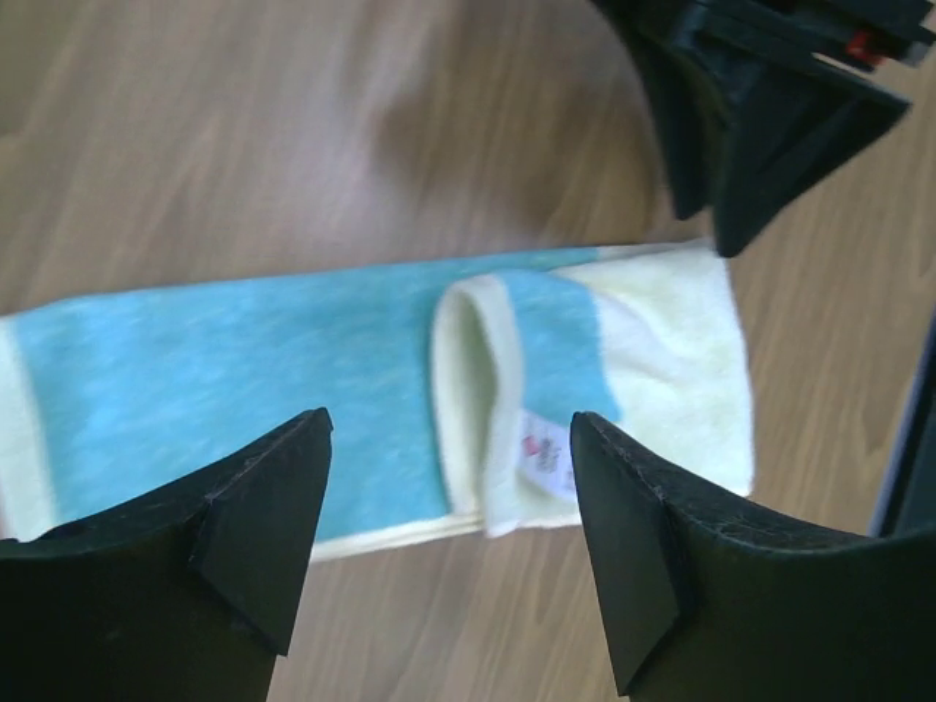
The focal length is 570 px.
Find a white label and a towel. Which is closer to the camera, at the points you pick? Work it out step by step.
White label: pixel (544, 442), depth ≈ 25.9 cm
Towel: pixel (135, 388), depth ≈ 23.3 cm
Depths: 23.3 < 25.9
Closer to the camera: towel
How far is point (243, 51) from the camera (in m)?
0.240
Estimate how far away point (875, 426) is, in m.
0.326
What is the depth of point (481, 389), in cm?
26.1
